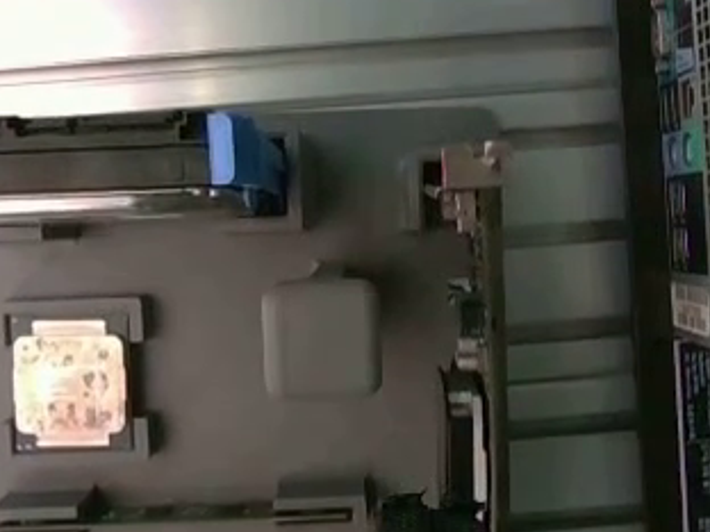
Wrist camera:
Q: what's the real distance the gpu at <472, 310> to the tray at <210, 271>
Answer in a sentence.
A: It comes to 4.7 in.
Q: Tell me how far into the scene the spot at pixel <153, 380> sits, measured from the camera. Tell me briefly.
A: 14.3 in, roughly.
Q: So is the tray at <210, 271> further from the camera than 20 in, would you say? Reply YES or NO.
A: NO
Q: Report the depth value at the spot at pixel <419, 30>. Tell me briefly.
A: About 14.3 in from the camera.
